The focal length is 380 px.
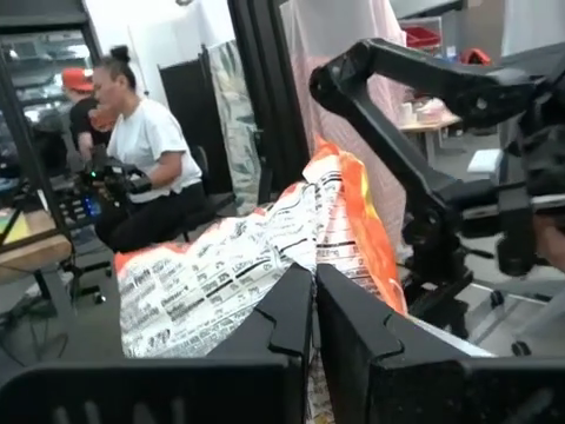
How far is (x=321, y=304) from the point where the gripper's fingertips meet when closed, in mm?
21

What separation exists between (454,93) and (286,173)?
9.14 inches

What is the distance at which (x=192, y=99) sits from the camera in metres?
3.355

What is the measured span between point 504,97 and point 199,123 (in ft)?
10.349

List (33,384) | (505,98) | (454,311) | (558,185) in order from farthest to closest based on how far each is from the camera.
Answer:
(454,311) > (505,98) > (558,185) > (33,384)

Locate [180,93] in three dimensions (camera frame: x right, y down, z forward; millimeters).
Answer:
(-903, -1048, 3366)

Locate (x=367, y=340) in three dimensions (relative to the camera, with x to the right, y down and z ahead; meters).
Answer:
(0.014, 0.022, 0.064)

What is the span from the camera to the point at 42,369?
0.113ft

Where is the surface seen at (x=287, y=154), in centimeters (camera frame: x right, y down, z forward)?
(0.5, -5.9, 39.7)

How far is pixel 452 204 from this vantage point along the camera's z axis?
0.516 m

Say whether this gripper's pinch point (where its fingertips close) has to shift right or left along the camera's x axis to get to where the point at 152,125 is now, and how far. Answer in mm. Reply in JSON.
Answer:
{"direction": "left", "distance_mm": 655}

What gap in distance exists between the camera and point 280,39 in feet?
1.207

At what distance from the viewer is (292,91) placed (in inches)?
14.82

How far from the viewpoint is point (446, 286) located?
57.6cm

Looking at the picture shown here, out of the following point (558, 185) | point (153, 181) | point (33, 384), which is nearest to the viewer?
point (33, 384)

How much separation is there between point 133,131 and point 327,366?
2.000 metres

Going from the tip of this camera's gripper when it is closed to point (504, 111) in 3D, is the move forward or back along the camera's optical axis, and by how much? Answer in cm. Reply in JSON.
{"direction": "forward", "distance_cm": 30.6}

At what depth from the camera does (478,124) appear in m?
0.441

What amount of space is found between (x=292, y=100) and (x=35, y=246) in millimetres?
1183

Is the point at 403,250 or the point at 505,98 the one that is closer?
the point at 505,98

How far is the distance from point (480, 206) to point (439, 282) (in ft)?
0.481

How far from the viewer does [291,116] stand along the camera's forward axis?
1.272 ft

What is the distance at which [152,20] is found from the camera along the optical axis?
3.808 m

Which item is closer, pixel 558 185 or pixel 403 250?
pixel 558 185

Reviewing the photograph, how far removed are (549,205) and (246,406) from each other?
39.8cm

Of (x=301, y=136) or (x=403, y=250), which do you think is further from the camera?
(x=403, y=250)

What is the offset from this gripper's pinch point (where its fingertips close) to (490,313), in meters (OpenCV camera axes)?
(0.283, 0.123, 0.425)
